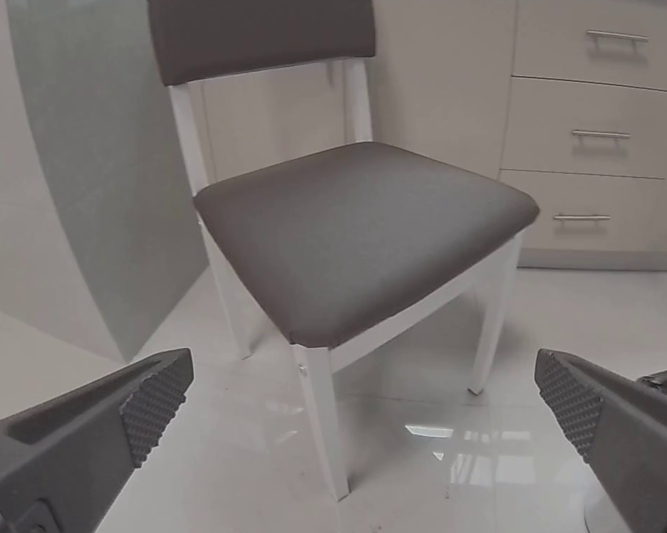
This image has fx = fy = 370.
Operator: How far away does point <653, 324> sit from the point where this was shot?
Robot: 78.1 cm
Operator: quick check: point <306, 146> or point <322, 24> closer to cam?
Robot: Point <322, 24>
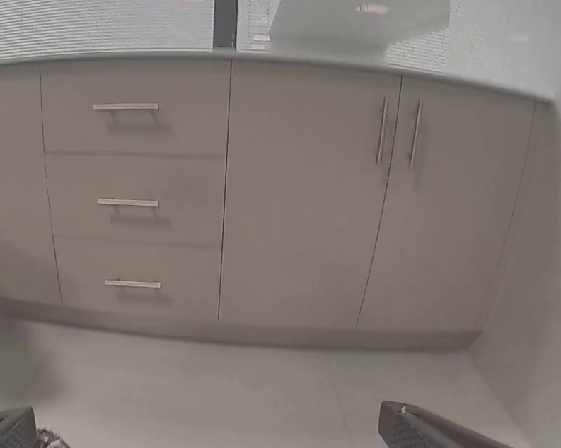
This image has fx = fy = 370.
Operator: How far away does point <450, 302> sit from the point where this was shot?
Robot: 100.6 cm
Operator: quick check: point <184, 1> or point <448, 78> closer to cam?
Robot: Point <448, 78>
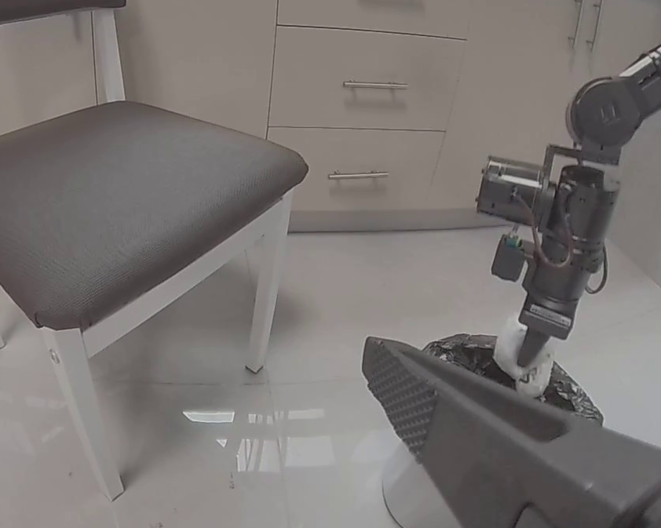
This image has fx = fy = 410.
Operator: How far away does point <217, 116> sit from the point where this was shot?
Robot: 81.3 cm
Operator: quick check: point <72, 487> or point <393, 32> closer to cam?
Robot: Point <72, 487>
